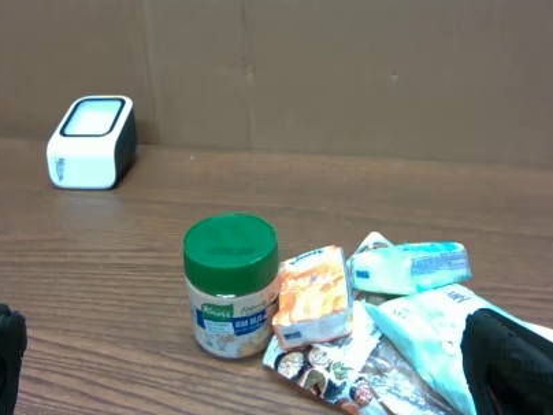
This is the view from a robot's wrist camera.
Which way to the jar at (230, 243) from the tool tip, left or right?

left

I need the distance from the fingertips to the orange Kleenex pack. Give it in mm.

206

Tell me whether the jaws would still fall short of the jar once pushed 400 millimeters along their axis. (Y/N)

N

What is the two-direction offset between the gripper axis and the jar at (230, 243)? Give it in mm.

left: 16, then down: 101

